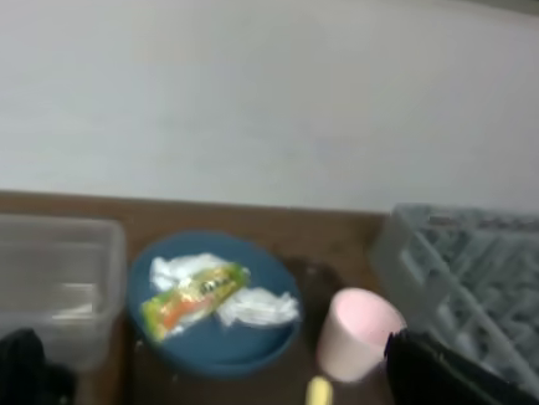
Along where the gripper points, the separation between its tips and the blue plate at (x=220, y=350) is 26.6 cm.
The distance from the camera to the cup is 44.8 cm.
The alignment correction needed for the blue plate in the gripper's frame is 0.7 cm to the right and 27.2 cm down.
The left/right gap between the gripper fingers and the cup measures 16.8 cm to the right.
